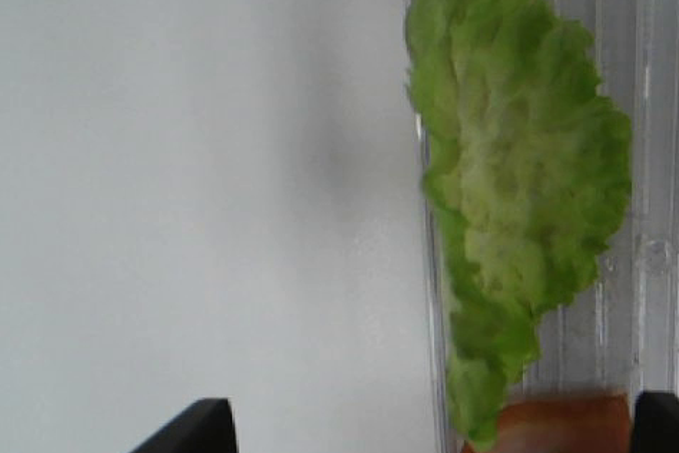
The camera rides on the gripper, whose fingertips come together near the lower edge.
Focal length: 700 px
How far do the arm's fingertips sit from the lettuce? About 9 cm
